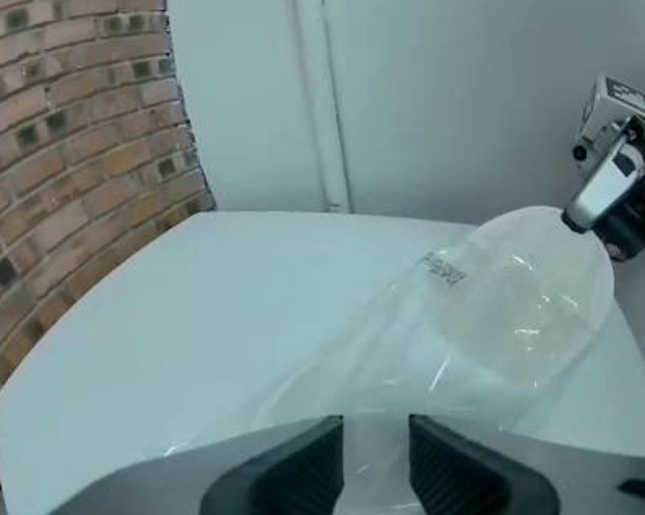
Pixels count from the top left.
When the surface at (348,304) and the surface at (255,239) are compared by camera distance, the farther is the surface at (255,239).
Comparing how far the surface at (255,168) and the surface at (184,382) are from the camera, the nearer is the surface at (184,382).
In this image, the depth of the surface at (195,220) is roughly 0.580 meters.
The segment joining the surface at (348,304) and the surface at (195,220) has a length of 0.499 meters.
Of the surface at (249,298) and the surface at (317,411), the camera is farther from the surface at (249,298).
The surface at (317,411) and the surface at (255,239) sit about 0.305 meters from each other.
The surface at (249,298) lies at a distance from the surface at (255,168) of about 0.400 meters.
